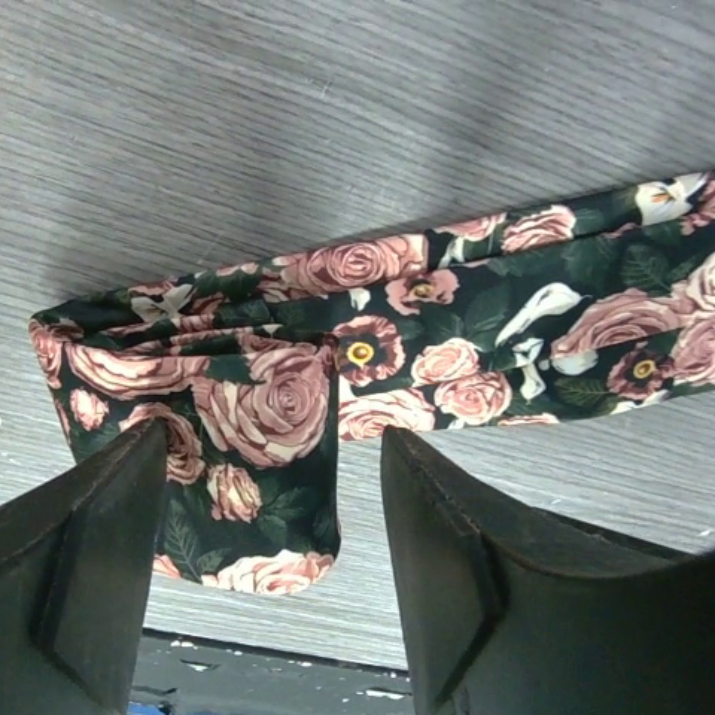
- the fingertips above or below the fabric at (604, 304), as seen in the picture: below
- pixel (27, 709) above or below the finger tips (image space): below
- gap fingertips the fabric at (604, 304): 9.7 cm
